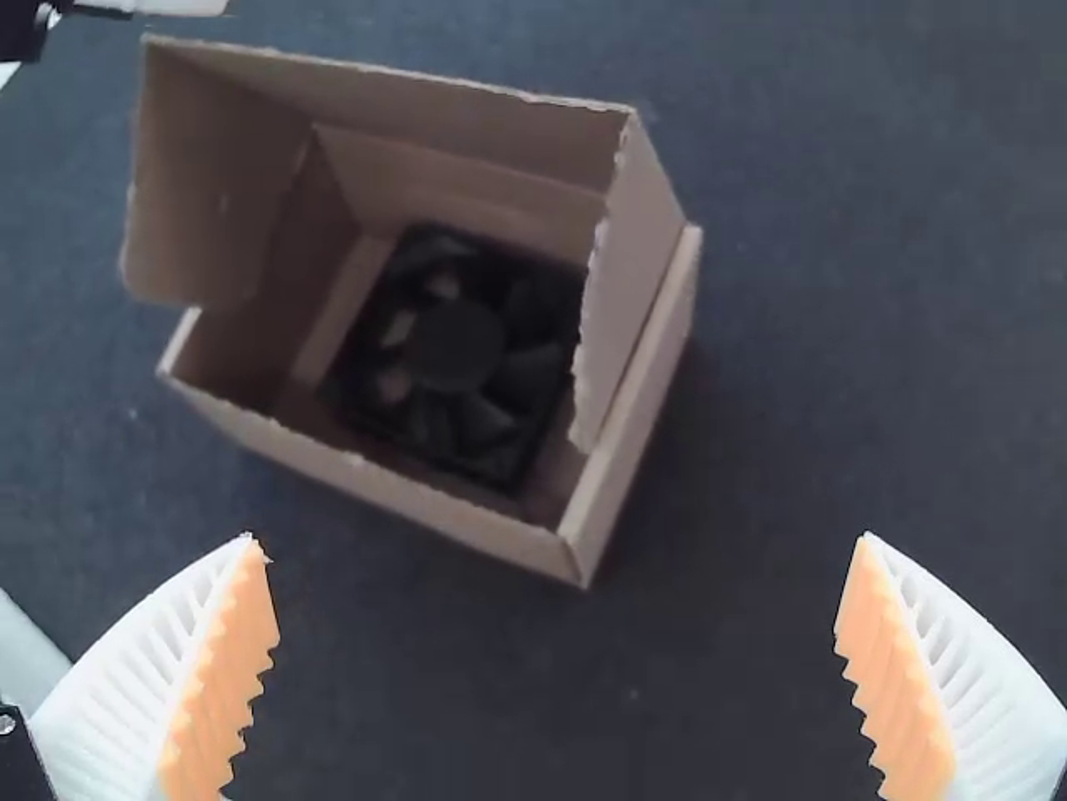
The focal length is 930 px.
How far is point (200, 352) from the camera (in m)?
0.34
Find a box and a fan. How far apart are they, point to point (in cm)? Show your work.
Box: pixel (287, 167), depth: about 35.4 cm
Fan: pixel (450, 367), depth: about 37.7 cm
Gap in the image plane: about 10.7 cm
Depth gap = 37.7 - 35.4 = 2.3 cm
Distance = sqrt(gap in the image plane^2 + depth gap^2) = sqrt(10.7^2 + 2.3^2) = 10.9 cm
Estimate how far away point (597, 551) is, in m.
0.35
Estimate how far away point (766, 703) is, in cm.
34.8
